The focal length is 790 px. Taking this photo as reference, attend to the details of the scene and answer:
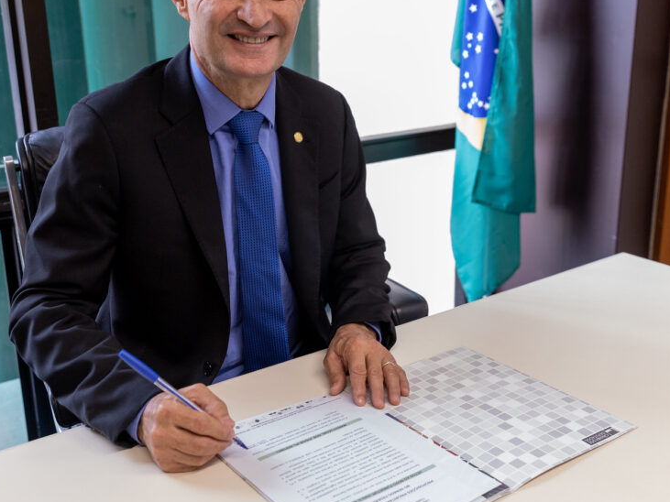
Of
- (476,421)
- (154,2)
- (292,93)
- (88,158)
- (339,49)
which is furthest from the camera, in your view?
(339,49)

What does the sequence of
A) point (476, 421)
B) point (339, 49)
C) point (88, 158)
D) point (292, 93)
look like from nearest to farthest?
1. point (476, 421)
2. point (88, 158)
3. point (292, 93)
4. point (339, 49)

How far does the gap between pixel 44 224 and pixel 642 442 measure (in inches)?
37.1

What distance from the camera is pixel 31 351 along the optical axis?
3.88 feet

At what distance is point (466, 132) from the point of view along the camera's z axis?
256 cm

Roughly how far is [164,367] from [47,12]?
1132mm

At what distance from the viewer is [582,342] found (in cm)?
131

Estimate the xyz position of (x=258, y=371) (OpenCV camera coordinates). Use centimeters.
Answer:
(-12, 18, 123)

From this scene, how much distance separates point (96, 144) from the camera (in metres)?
1.31

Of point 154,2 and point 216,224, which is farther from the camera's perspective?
point 154,2

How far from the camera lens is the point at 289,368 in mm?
1250

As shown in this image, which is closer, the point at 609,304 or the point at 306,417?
the point at 306,417

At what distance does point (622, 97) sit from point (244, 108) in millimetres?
1464

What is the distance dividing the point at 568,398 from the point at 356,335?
13.0 inches

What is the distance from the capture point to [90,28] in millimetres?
2152

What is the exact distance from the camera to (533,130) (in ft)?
8.26

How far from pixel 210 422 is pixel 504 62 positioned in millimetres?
1789

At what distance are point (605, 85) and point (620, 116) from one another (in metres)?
0.11

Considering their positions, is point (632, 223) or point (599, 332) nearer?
point (599, 332)

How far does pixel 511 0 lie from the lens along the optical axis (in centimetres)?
236

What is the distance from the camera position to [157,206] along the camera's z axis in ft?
4.38

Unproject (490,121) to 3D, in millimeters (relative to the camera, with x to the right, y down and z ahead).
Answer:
(491, -409, 2478)

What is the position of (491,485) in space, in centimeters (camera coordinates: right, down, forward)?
(18, 27, 93)
